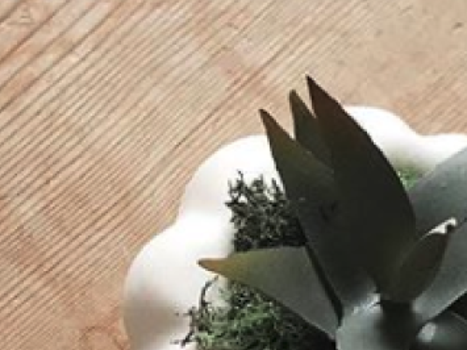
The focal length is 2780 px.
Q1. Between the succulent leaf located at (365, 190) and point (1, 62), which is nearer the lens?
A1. The succulent leaf located at (365, 190).

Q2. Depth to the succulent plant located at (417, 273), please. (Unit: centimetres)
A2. 50.4 cm.

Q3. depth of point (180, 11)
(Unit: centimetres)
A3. 59.8 cm.

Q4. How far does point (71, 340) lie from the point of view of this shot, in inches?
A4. 22.9 in.

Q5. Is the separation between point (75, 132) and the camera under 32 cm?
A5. Nope.

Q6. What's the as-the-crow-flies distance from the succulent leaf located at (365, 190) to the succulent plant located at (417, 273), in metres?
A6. 0.019 m.

